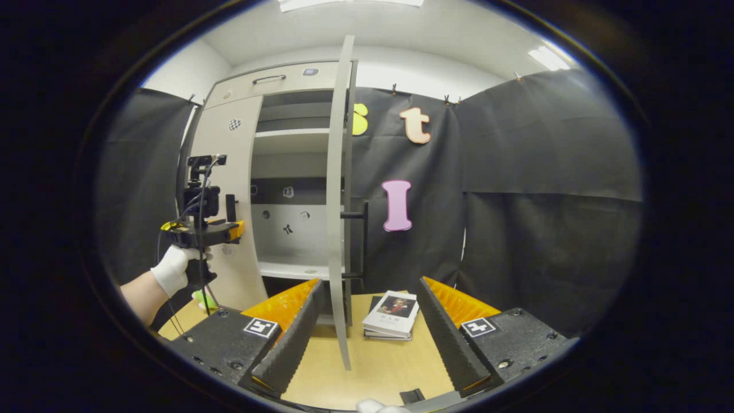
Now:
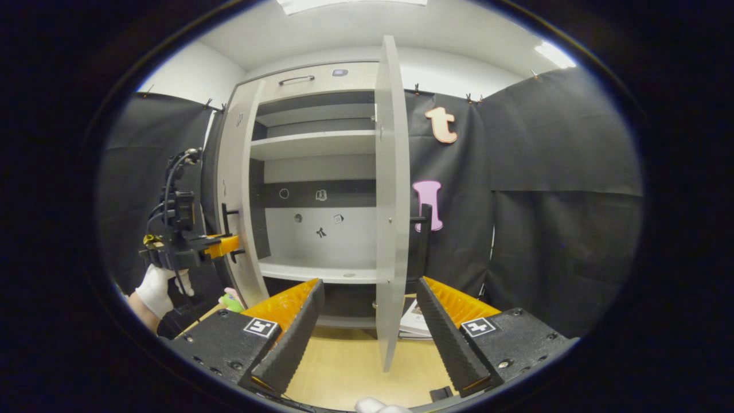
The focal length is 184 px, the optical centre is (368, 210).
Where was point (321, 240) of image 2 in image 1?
[288, 237]
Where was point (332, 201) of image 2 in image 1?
[299, 198]
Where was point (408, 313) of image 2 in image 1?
[373, 312]
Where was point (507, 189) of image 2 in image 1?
[479, 191]
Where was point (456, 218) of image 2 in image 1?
[426, 219]
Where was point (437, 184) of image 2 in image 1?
[407, 184]
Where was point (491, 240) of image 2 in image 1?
[462, 241]
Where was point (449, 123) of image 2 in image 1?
[424, 123]
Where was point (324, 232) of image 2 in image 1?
[290, 229]
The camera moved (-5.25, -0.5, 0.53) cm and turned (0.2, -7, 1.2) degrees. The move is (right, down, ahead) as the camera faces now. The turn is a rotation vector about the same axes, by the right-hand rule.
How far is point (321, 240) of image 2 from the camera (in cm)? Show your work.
In image 1: (288, 237)
Lens distortion: small
Corrected for the turn = (288, 237) rotated by (-0.2, 7, -1.2) degrees = (314, 238)
Disparity in x = 314 - 321 = -7 px, too small to triangulate
Estimated depth ≈ 80.0 cm
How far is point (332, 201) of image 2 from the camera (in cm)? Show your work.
In image 1: (299, 198)
Lens distortion: small
Corrected for the turn = (299, 198) rotated by (-0.2, 7, -1.2) degrees = (323, 200)
Disparity in x = 323 - 332 = -9 px, too small to triangulate
Estimated depth ≈ 78.3 cm
